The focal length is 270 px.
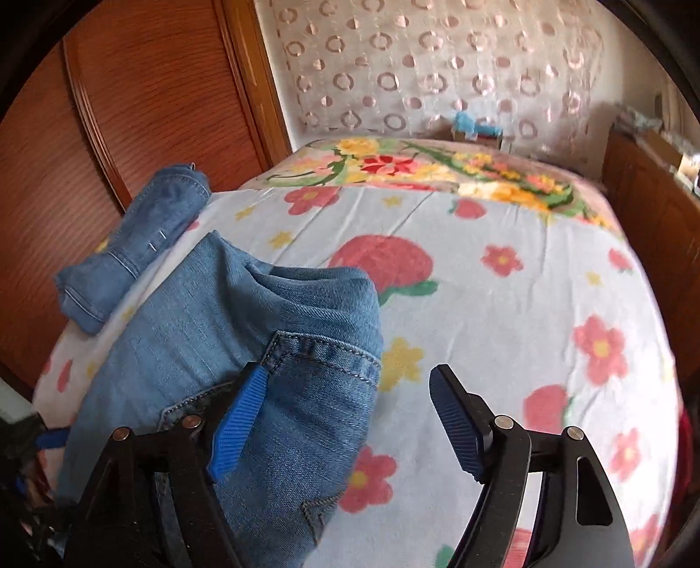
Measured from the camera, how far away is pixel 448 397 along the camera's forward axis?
9.2 centimetres

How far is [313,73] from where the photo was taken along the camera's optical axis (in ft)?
4.667

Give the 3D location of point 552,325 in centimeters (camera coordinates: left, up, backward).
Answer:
(-14.8, -2.2, -15.9)

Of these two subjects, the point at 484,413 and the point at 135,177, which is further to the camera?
the point at 135,177

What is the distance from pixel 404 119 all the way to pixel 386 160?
0.804m

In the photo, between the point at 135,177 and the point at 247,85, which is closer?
the point at 135,177

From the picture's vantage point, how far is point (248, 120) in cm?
95.4

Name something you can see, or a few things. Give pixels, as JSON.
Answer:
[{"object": "wooden wardrobe", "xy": [131, 109]}, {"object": "jeans", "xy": [280, 332]}]

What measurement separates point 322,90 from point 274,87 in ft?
1.349

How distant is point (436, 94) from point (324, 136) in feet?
2.966

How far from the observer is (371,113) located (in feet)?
5.105

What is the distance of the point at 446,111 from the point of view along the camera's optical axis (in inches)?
53.30

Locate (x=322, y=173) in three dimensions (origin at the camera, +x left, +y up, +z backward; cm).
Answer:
(11.1, 48.7, -100.8)

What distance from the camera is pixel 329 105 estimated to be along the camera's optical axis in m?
1.605

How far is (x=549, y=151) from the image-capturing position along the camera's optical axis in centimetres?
120.3

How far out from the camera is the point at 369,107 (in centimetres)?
152.4

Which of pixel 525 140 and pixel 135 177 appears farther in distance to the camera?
pixel 525 140

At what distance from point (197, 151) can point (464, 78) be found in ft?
4.946
